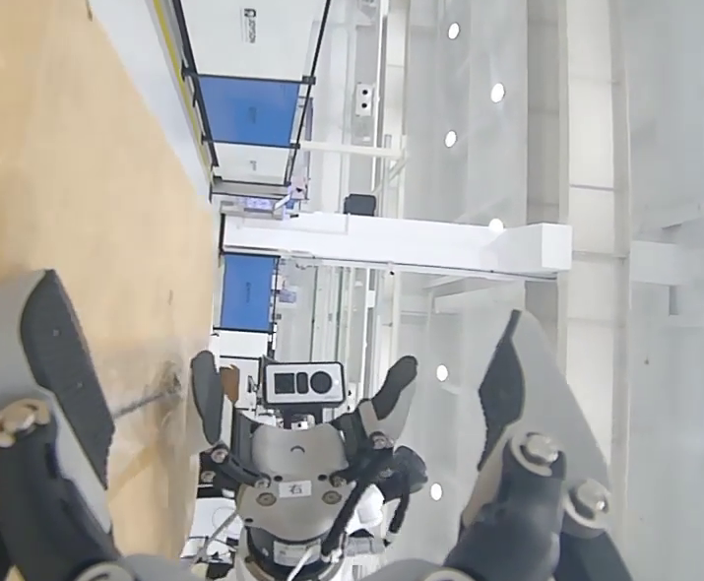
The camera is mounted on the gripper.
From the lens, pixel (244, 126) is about 4.674 metres away.
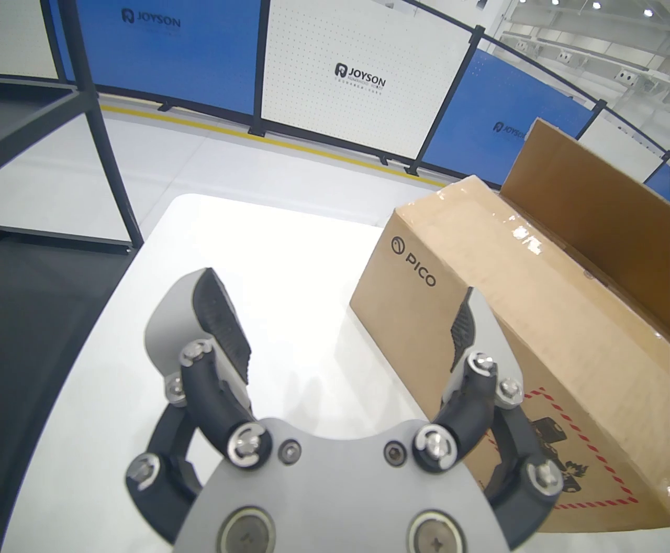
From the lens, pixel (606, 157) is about 2.431 metres away.
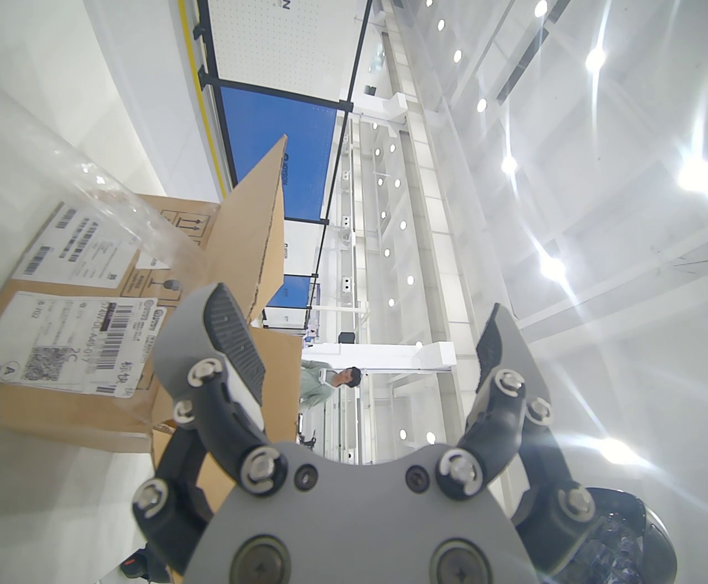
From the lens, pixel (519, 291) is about 4.862 metres away.
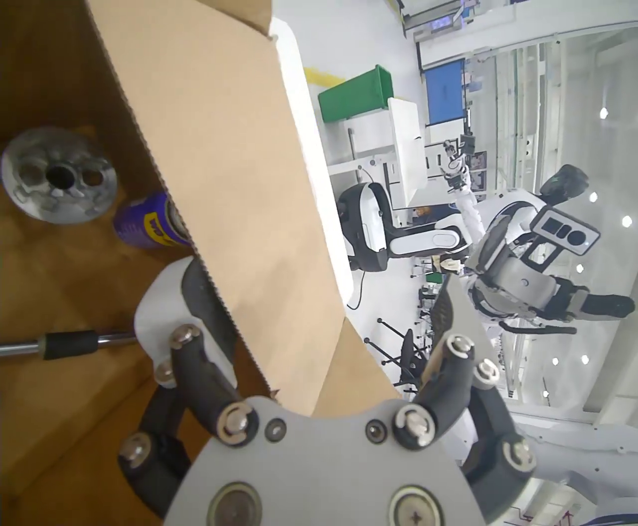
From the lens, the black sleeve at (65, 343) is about 0.156 metres away.
